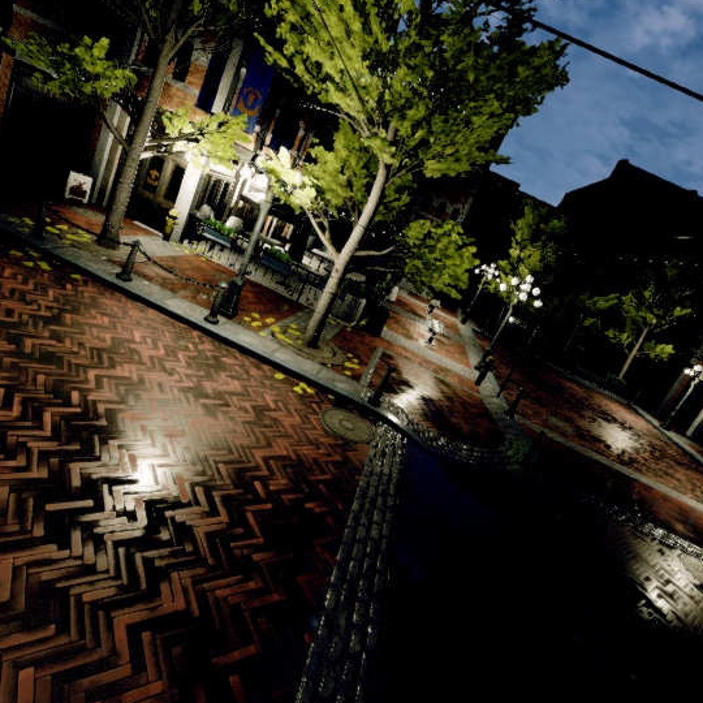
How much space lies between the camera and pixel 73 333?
21.3 ft

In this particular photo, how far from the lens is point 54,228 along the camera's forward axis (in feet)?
32.3

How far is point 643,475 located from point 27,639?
1408cm

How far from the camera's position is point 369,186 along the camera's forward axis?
27.3m

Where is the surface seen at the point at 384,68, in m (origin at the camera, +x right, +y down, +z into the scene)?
(0.48, -4.05, 5.70)

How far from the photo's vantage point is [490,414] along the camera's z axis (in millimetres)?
10870

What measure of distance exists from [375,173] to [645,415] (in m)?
20.1

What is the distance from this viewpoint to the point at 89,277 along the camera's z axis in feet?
27.8

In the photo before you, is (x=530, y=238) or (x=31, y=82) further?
(x=530, y=238)

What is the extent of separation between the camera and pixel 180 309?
28.2 feet

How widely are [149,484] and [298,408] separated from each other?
2992 millimetres

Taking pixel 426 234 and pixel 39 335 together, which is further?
pixel 426 234

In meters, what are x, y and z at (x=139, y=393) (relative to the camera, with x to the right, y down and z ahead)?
(-2.84, 0.55, 5.85)

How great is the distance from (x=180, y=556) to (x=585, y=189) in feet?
136

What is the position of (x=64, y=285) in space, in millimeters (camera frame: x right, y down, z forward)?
(-5150, -1207, 7779)

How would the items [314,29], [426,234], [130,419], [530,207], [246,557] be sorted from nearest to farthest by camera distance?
1. [246,557]
2. [130,419]
3. [314,29]
4. [530,207]
5. [426,234]

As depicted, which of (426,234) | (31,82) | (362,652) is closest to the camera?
(362,652)

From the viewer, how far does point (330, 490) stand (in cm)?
565

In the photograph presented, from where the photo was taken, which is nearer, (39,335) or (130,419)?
(130,419)

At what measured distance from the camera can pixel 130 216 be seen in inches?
526

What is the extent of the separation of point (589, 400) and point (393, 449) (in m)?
15.7

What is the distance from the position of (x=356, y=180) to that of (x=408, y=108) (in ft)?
8.93

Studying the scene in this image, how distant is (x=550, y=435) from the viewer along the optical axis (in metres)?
11.7
